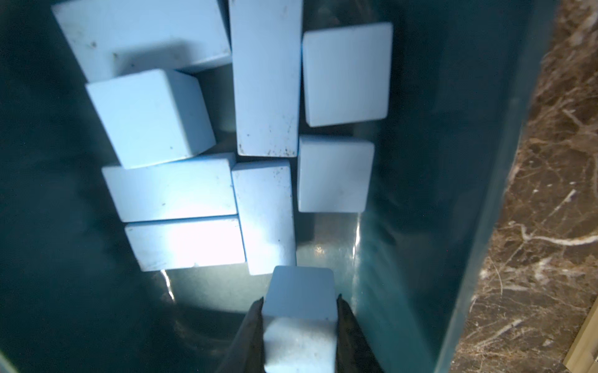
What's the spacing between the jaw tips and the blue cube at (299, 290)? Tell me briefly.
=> The straight-line distance between the gripper tips and the blue cube at (299, 290) is 11 millimeters.
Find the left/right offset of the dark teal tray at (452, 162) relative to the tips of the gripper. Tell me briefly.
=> Measured left/right from the fingertips, the dark teal tray at (452, 162) sits 48 millimeters right.
